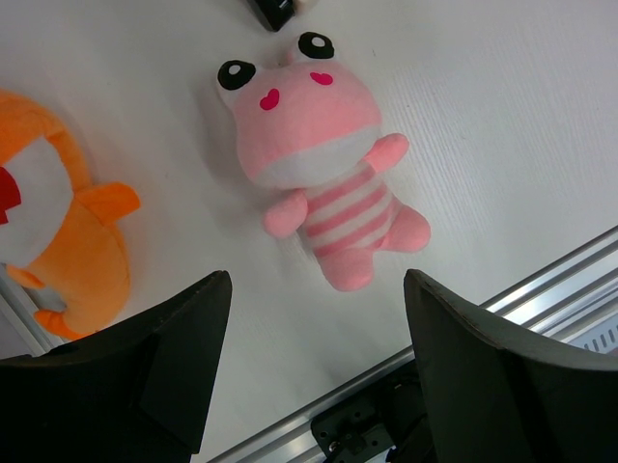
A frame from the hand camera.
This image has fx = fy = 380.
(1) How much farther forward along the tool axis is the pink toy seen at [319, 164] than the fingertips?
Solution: 0.13 metres.
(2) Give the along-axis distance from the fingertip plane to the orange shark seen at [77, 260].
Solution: 0.07 metres.
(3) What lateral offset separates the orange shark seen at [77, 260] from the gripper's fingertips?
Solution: Left 0.17 metres.
